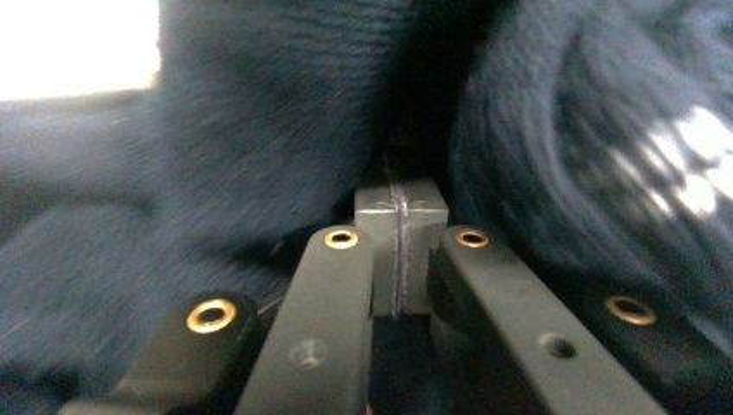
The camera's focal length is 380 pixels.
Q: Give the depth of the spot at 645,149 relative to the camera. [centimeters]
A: 6.3
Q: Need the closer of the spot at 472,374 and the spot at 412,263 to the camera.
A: spot at 472,374
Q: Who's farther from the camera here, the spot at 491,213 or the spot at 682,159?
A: spot at 491,213
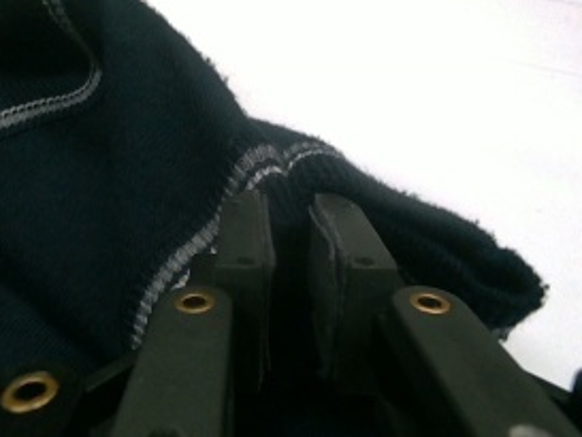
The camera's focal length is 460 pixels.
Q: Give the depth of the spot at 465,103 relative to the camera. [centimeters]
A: 25.8
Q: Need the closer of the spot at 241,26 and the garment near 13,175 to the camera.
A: garment near 13,175
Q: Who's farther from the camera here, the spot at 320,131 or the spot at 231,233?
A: spot at 320,131
